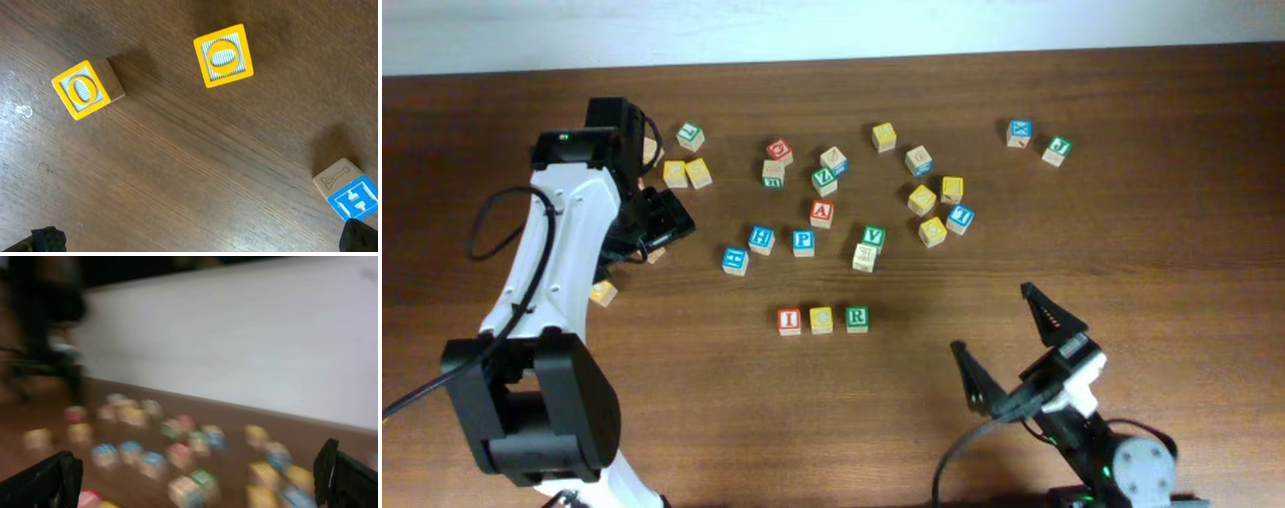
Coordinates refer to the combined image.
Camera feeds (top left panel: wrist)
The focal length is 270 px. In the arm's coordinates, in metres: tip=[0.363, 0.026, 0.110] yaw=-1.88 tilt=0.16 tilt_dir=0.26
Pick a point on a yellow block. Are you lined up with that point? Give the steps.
Yellow block: at (224, 55)
Where the gripper would land: (206, 141)
Gap right in the image ~ 0.010 m
Gap up in the image ~ 0.064 m
Image right, in the arm's axes = (cos(yaw), sin(yaw)) = (cos(-1.88), sin(-1.88)) = (-0.304, -0.953)
Image up, in the arm's axes = (-sin(yaw), cos(yaw)) = (0.953, -0.304)
Move = gap right * image right + gap up * image up = 0.010 * (-0.304, -0.953) + 0.064 * (0.953, -0.304) = (0.058, -0.029) m
New position = tip + move = (0.363, 0.026) + (0.058, -0.029) = (0.421, -0.003) m
Distance to move = sqrt(0.058**2 + (-0.029)**2) = 0.065 m
Lined up (within 0.02 m)? 0.065 >= 0.02, so no
